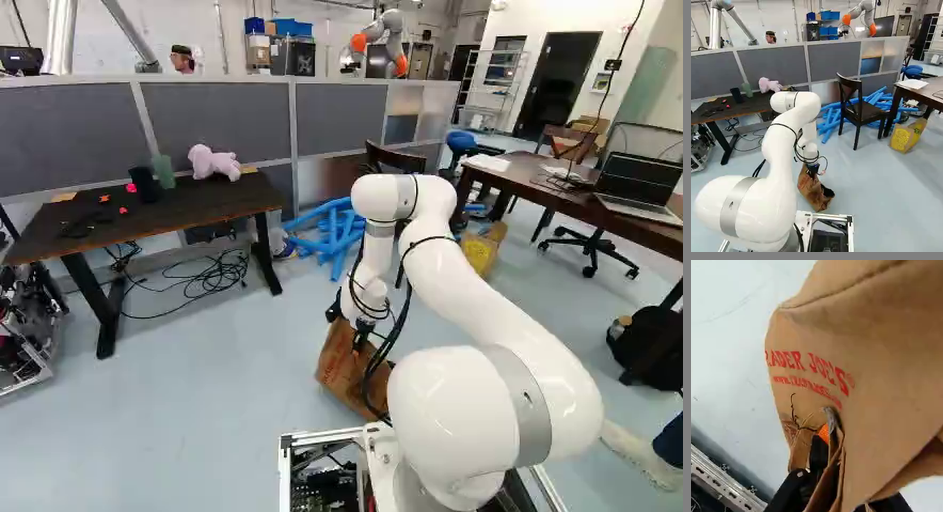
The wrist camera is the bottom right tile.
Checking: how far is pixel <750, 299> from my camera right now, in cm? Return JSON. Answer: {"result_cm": 40.9}
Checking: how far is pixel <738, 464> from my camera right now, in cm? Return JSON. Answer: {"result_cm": 50.7}
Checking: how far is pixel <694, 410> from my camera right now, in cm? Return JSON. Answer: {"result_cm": 48.9}
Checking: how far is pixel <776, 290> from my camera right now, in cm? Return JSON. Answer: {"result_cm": 39.7}
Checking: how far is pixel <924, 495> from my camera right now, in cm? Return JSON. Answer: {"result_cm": 45.1}
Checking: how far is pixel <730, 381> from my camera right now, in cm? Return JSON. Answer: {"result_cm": 45.6}
